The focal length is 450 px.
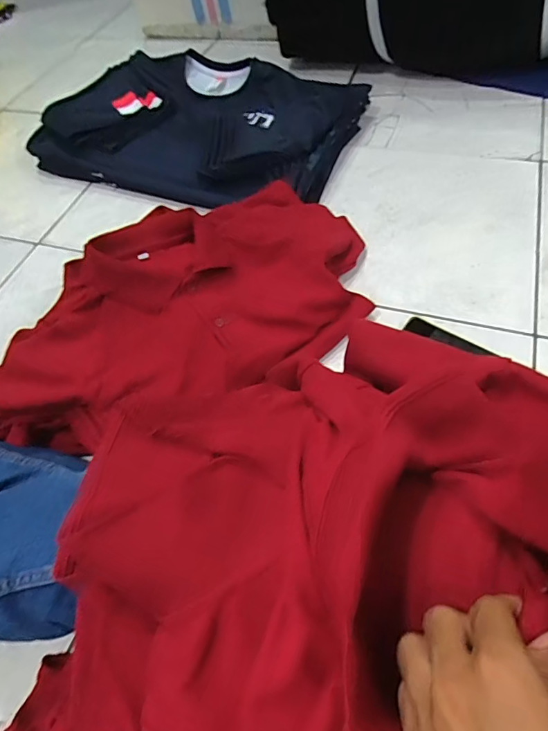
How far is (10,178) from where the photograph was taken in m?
0.872

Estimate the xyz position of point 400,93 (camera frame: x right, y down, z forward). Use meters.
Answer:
(0.273, -0.587, 0.967)

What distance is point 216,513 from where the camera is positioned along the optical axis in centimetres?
27.3

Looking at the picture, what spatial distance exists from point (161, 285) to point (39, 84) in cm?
122.5

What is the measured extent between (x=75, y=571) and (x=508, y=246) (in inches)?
27.09

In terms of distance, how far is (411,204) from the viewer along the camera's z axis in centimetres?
75.2

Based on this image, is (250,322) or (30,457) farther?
(250,322)

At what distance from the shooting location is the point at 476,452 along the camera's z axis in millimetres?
292

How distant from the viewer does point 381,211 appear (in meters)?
0.740

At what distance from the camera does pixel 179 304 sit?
55.8 cm

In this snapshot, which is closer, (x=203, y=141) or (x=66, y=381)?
(x=66, y=381)

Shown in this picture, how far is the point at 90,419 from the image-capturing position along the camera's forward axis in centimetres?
48.8

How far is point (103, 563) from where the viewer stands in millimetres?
261

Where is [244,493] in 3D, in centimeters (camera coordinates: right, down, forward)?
(-1.8, 7.9, 27.6)

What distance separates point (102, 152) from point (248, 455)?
2.548 feet

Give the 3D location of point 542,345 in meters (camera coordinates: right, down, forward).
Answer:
(0.345, -0.025, 0.575)

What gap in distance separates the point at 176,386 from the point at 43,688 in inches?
12.07

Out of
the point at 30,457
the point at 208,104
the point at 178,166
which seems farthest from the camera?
the point at 208,104

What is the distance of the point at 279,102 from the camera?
834 millimetres

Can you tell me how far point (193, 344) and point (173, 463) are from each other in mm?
280

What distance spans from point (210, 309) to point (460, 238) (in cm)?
41.2

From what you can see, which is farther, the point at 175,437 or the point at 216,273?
the point at 216,273

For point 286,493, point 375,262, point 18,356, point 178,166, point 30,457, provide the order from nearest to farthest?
point 286,493 < point 30,457 < point 18,356 < point 375,262 < point 178,166
